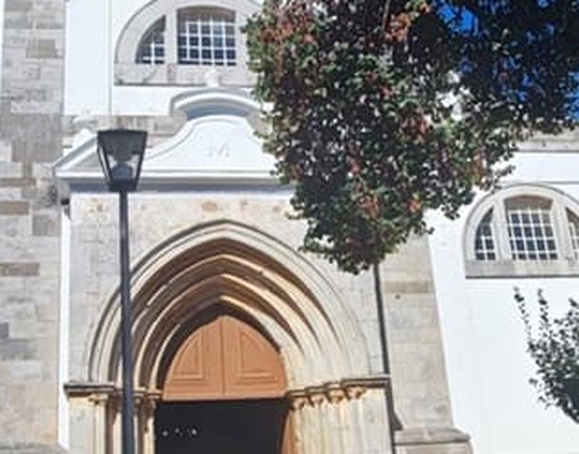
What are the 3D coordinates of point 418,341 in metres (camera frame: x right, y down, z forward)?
(1.94, 1.74, 13.28)

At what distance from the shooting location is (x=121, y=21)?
14.5 meters

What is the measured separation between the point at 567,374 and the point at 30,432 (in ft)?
24.1

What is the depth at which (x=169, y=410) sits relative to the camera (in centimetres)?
1459

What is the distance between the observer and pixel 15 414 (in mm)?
11629

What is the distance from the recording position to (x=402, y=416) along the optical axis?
505 inches

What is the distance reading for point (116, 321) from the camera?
39.6 ft

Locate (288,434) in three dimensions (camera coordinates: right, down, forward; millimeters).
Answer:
(-27, 3209, 13348)

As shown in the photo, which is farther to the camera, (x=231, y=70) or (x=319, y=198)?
(x=231, y=70)

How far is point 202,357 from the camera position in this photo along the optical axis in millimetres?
13174

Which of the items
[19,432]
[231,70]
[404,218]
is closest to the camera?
[404,218]

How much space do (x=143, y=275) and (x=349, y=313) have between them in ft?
10.1

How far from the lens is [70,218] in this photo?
12.4 meters

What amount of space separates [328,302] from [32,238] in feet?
14.9

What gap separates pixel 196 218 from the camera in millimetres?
12864

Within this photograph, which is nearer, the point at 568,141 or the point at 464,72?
the point at 464,72

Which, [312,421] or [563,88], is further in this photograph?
[312,421]

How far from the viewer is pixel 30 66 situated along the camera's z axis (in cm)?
1370

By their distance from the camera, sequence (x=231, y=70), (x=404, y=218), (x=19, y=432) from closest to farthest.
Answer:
(x=404, y=218) → (x=19, y=432) → (x=231, y=70)

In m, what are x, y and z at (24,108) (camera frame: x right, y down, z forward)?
(-4.24, -1.90, 13.39)

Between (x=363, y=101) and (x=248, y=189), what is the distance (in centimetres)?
569

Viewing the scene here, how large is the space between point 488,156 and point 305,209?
1.87 metres

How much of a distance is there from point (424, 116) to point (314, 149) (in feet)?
3.52
